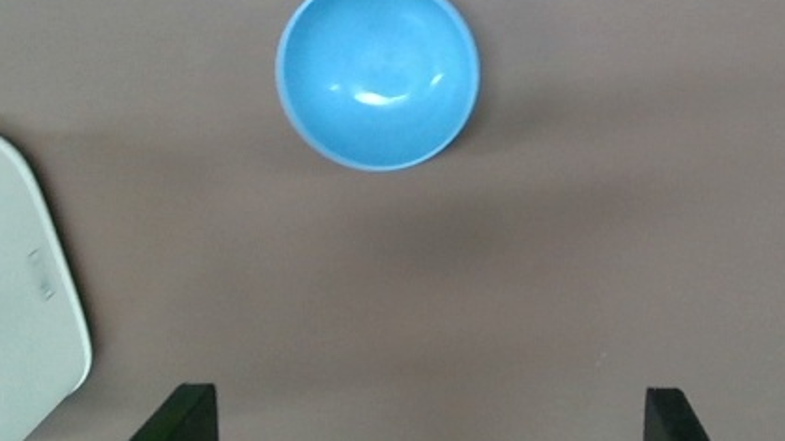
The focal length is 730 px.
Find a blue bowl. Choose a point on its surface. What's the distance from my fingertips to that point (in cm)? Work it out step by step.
Where the fingertips would meet: pixel (435, 403), depth ≈ 16.4 cm
Blue bowl: pixel (376, 60), depth ≈ 52.3 cm
Forward = object depth - fingertip depth = 52.3 - 16.4 = 35.9 cm
Right of the fingertips ≈ -6.5 cm
Down from the fingertips ≈ -11.2 cm
Distance = √(forward² + right² + down²) = √(35.9² + (-6.5)² + (-11.2)²) = 38.2 cm
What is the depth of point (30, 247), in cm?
53.1
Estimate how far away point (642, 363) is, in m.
0.59
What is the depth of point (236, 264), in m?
0.58
